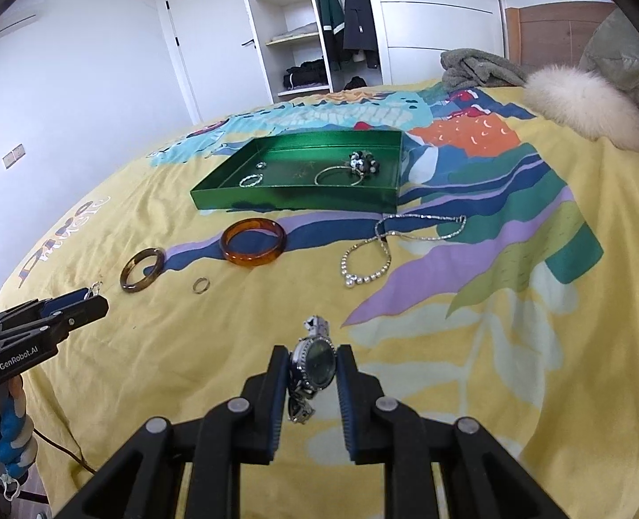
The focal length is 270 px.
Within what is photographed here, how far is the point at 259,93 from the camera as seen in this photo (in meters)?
2.017

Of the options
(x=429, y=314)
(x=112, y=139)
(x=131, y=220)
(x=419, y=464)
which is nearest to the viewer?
(x=419, y=464)

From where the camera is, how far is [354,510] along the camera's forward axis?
104 mm

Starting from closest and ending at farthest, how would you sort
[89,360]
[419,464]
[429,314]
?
[419,464] < [429,314] < [89,360]

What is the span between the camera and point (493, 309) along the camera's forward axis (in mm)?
179

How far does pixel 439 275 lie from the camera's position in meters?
0.217

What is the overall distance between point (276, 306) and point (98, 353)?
0.742 ft

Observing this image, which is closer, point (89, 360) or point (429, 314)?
point (429, 314)

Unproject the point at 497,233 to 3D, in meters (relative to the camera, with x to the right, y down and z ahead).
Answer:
(0.180, -0.029, 0.233)

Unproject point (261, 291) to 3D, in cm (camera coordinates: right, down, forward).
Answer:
(-5.4, 3.0, 25.1)

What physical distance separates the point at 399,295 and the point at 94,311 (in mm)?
249

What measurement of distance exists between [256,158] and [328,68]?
1302 mm

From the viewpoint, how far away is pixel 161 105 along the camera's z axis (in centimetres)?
188.6

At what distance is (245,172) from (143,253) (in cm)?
22.8

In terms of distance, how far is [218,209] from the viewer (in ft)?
1.259

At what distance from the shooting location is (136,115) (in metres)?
1.660

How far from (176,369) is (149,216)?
34.8 cm

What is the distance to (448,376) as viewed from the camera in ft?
0.508

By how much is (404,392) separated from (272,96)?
71.27 inches

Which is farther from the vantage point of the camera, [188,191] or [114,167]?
[114,167]

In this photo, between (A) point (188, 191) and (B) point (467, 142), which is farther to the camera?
(A) point (188, 191)

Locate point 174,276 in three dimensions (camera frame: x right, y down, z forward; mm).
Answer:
(-172, 18, 292)

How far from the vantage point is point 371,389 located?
83 millimetres
